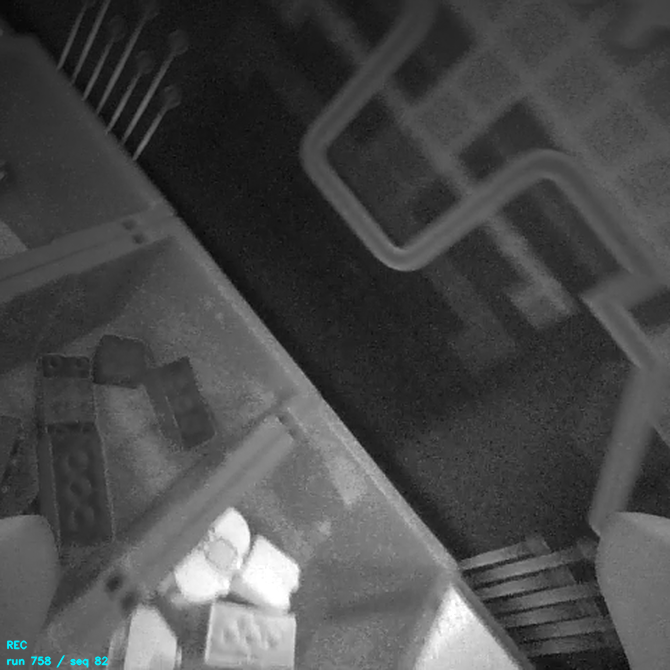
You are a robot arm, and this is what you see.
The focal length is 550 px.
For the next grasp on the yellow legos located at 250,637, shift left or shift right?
left
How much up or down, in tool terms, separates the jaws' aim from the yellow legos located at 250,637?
down: 25.1cm
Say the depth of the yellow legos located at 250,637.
roughly 34.7cm
